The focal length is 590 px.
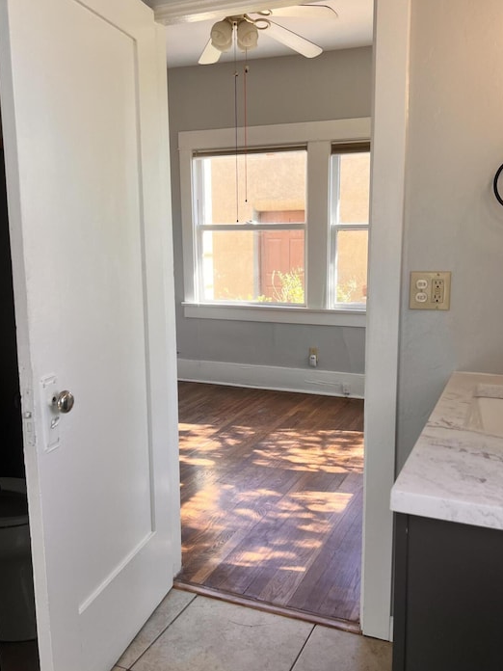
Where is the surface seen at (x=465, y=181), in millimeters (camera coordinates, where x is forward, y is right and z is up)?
(1699, 621, 445)

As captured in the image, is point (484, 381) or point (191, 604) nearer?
point (484, 381)

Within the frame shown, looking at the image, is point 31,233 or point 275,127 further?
point 275,127

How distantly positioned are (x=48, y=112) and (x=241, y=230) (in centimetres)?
374

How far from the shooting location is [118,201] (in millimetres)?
1742

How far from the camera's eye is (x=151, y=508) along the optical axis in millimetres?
2040

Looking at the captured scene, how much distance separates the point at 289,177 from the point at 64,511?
3838 mm

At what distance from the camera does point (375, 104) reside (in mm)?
1729

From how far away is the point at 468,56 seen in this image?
1640 millimetres

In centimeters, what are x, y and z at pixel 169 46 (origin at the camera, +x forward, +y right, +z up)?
(435, -61, 213)

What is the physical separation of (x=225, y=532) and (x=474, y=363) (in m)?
1.44

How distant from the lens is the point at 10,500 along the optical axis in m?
2.02

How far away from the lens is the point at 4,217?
2.11 metres

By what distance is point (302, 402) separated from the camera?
472 centimetres

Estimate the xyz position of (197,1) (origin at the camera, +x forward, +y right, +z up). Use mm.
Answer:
(1890, -175, 1072)

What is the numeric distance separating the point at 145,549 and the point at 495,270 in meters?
1.43

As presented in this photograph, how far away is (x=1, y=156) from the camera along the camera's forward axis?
2098mm

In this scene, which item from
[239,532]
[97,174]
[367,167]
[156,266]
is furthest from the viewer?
[367,167]

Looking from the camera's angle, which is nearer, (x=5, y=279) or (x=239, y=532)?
(x=5, y=279)

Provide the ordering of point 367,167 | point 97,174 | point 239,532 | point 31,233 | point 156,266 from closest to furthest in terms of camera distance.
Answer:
point 31,233 → point 97,174 → point 156,266 → point 239,532 → point 367,167

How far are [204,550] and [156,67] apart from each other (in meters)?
1.89

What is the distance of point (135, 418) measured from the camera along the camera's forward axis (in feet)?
6.24

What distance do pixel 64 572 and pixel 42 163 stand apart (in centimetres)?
103
